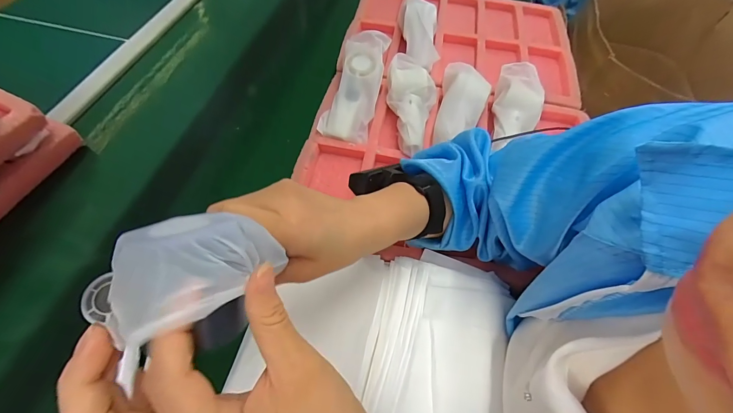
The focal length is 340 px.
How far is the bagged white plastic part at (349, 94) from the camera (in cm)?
53.8
